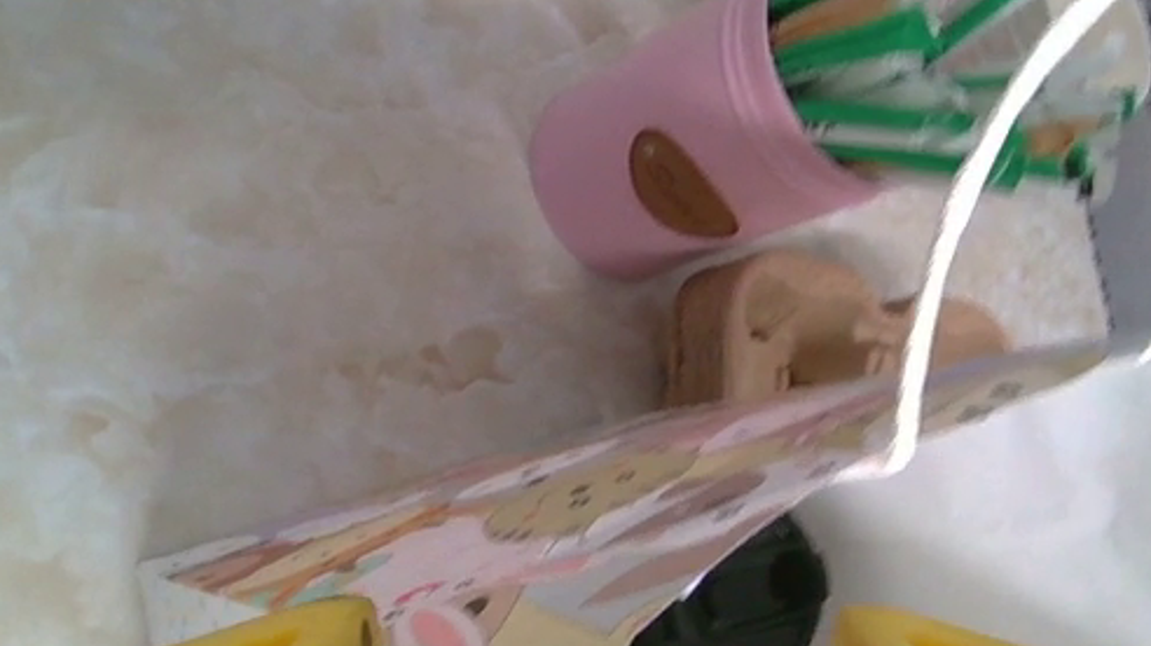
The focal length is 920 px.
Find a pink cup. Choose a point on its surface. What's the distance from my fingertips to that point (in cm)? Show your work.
Where the fingertips would meet: at (607, 645), depth ≈ 9.4 cm
Pink cup: at (674, 155), depth ≈ 36.4 cm
Ahead = object depth - fingertip depth = 36.4 - 9.4 = 27.0 cm
Right of the fingertips ≈ 2.9 cm
Down from the fingertips ≈ -9.5 cm
Total distance = sqrt(ahead^2 + right^2 + down^2) = sqrt(27.0^2 + 2.9^2 + (-9.5)^2) = 28.8 cm
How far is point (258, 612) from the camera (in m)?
0.193
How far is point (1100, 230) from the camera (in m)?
0.819
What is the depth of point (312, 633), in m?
0.081
